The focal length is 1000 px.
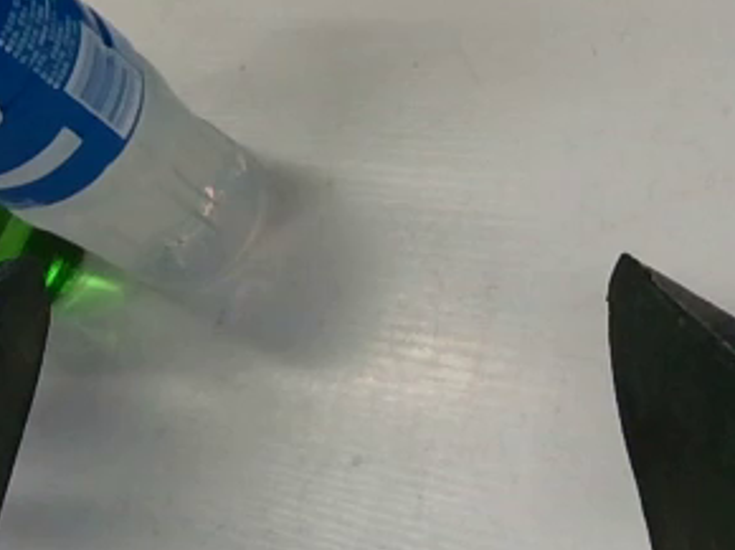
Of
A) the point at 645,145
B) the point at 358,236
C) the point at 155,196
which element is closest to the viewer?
the point at 155,196

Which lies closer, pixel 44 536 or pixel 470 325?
pixel 470 325

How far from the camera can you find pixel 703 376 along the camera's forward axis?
10.8 centimetres

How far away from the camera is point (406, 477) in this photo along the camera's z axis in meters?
0.338

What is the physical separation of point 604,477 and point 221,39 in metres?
0.228

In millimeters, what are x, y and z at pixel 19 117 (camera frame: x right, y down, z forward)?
(-90, -40, 252)

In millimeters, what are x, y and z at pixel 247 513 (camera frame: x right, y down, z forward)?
(-41, 81, 351)

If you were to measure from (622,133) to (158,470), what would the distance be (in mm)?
204

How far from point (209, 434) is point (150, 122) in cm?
12.0

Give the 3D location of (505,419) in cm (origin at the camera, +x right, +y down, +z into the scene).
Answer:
(4.5, 4.7, 33.3)

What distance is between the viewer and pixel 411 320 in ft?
1.154

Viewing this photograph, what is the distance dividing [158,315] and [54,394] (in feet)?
0.166

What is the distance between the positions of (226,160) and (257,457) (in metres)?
0.105

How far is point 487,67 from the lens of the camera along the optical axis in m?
0.369

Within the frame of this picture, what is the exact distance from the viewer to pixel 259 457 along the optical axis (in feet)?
1.165

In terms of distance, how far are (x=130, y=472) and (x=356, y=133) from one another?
0.491 feet

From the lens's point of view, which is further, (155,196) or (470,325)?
(470,325)

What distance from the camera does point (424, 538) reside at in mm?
331

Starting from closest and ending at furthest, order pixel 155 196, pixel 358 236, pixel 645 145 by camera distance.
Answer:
pixel 155 196 < pixel 645 145 < pixel 358 236

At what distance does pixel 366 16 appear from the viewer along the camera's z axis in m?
0.391

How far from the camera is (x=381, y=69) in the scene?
38.2 cm

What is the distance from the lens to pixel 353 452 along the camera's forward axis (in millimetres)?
346

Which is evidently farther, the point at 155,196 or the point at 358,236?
the point at 358,236
